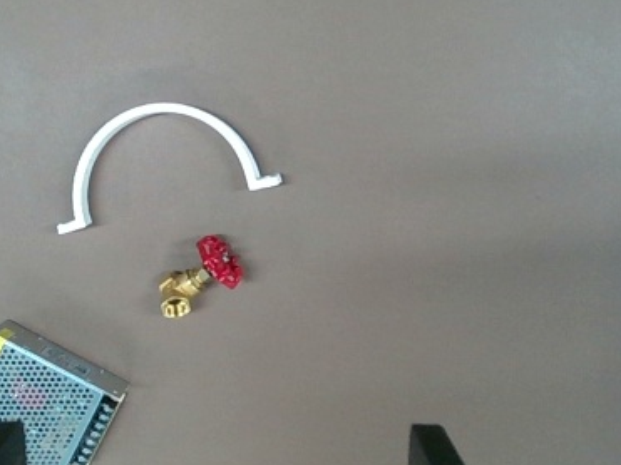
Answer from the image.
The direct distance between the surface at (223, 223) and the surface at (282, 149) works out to 8.4 cm.
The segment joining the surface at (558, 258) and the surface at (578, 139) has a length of 10.6 cm.
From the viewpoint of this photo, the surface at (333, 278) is 59.1 cm away.
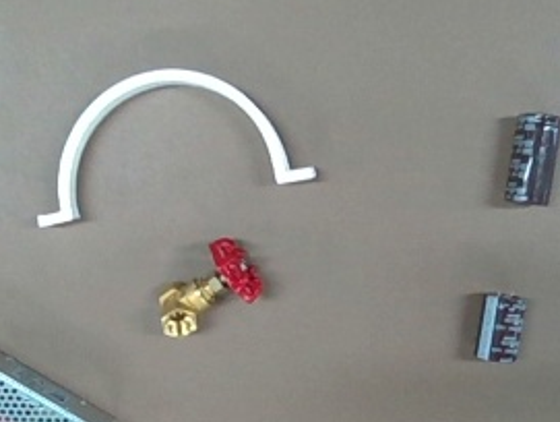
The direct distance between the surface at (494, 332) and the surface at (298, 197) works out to 17.0 cm.
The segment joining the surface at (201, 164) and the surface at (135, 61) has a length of 8.7 cm.
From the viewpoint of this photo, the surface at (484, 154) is 58.8 cm away.
